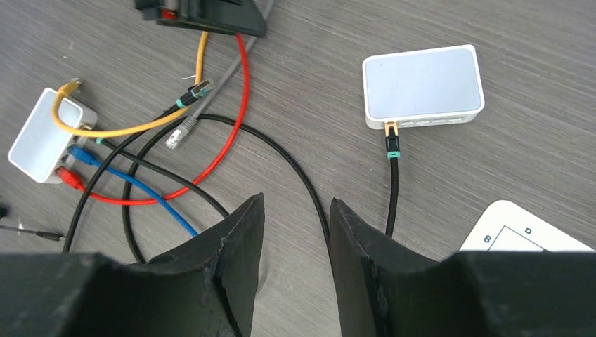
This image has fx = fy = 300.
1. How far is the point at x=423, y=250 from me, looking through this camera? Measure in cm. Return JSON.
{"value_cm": 29.2}
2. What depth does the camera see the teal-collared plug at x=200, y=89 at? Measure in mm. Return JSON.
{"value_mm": 319}
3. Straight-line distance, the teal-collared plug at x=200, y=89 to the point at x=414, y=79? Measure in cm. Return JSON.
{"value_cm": 21.5}
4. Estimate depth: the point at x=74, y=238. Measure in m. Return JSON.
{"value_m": 0.367}
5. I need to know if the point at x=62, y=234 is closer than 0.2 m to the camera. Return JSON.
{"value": false}
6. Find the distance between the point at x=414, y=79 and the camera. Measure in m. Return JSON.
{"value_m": 0.285}
